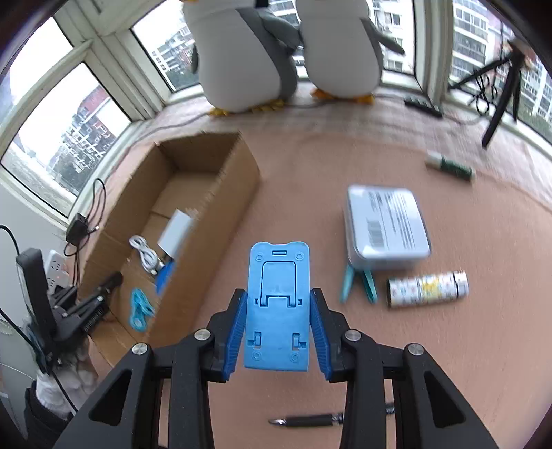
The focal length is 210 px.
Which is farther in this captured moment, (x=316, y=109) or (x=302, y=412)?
(x=316, y=109)

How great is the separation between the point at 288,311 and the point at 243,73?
33.6 cm

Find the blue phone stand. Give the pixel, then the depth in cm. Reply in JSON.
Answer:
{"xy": [277, 307], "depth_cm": 11.5}

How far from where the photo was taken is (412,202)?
161 mm

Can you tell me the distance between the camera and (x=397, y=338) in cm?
14.2

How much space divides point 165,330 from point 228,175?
0.145 m

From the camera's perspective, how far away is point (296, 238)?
8.03 inches

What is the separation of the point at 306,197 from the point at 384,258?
0.109 meters

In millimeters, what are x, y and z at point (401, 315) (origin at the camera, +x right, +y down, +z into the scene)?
(105, 63, 149)

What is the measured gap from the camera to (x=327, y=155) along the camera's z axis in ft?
0.778

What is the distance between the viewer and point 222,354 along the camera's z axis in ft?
0.224

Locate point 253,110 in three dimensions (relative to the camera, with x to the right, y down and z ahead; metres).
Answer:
(-0.041, -0.229, 0.324)

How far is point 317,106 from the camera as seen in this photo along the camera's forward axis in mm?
291

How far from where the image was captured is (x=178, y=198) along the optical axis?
0.884 ft

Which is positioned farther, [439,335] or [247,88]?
[247,88]

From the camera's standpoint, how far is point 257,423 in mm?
139

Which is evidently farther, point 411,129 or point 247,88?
point 247,88

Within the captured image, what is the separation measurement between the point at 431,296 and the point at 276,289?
0.432 feet
